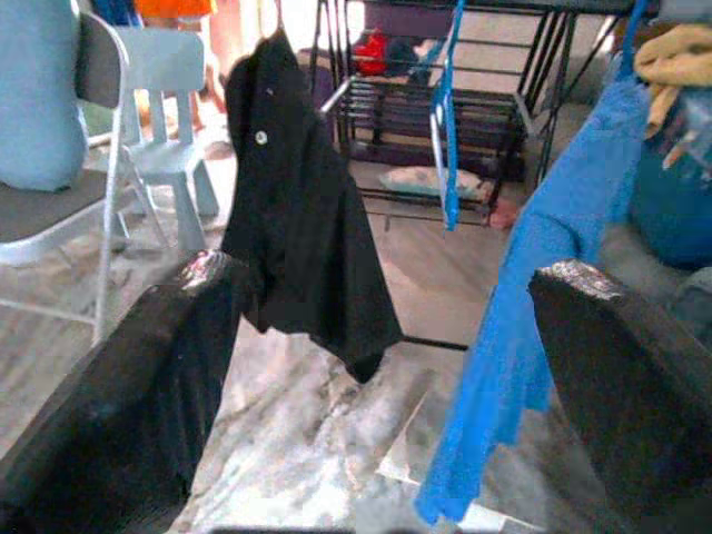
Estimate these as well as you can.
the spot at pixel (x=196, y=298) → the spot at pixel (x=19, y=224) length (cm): 98.2
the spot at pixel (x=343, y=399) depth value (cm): 102.0
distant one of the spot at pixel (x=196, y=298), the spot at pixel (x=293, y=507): spot at pixel (x=293, y=507)
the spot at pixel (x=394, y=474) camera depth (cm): 87.8
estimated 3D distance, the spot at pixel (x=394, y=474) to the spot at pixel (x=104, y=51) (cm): 99.8
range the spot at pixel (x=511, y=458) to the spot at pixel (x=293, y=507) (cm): 43.6
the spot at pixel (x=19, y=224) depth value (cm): 84.7
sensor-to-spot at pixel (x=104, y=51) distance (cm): 88.2
